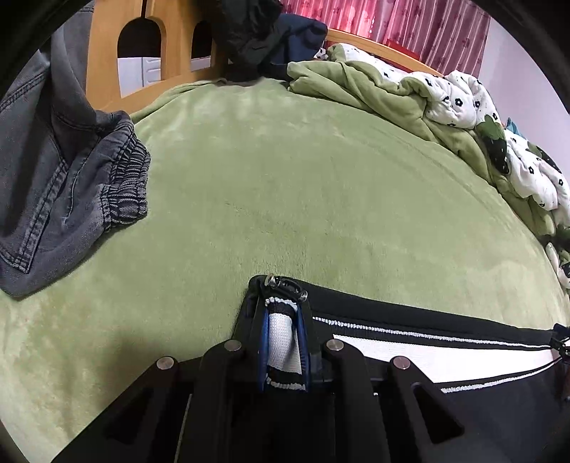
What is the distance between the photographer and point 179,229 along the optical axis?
16.6 cm

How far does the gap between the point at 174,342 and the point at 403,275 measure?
0.604 feet

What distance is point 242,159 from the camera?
0.241 m

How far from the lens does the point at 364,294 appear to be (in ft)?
0.506

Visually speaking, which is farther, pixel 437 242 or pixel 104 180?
pixel 437 242

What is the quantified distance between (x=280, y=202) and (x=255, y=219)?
0.033 m

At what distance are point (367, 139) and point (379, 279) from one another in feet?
1.016

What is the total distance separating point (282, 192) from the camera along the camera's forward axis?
8.37 inches

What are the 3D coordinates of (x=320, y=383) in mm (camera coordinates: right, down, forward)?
(13, 45, 62)

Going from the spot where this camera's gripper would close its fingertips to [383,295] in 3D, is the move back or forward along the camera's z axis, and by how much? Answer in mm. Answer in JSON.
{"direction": "forward", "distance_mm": 25}

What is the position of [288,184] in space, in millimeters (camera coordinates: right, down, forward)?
(7, -66, 222)

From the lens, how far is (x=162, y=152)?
0.763 feet

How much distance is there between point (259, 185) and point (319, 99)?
1.488ft

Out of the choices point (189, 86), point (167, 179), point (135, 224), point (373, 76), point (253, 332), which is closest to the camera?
point (253, 332)

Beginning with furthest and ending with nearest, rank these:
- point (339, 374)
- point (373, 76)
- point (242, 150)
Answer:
point (373, 76) → point (242, 150) → point (339, 374)

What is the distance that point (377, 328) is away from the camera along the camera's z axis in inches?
4.87

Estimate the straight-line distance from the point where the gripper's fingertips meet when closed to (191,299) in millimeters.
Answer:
59

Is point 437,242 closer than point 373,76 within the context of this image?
Yes

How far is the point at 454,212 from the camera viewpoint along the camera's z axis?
262 millimetres

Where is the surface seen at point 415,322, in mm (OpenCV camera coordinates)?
(95, 53, 127)

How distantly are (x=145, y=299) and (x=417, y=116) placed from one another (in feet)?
2.305

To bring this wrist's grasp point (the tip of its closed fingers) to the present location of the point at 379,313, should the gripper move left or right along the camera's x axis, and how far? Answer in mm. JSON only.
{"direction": "right", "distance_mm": 64}

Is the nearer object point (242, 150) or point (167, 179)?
point (167, 179)

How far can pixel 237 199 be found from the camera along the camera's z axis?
0.644ft

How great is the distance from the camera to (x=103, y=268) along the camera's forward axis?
0.128 meters

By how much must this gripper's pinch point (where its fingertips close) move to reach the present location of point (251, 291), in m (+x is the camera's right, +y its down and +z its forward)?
(-0.019, -0.007, 0.005)
